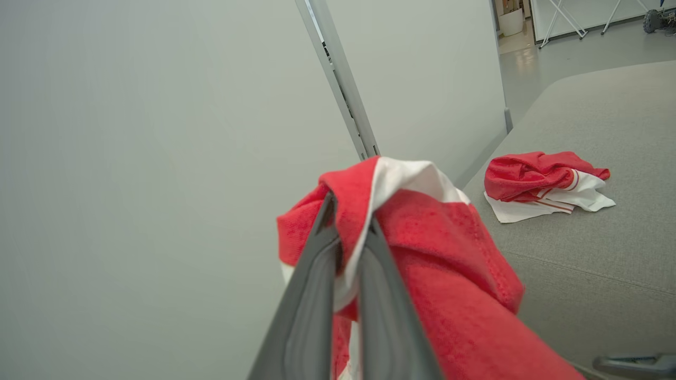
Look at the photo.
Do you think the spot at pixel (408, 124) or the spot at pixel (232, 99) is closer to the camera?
the spot at pixel (232, 99)
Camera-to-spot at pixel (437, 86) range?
963 mm
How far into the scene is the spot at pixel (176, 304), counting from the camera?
500 mm
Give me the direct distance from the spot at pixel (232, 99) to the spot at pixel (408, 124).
582 mm
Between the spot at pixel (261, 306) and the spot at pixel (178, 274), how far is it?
207 mm
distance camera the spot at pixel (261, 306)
610 mm
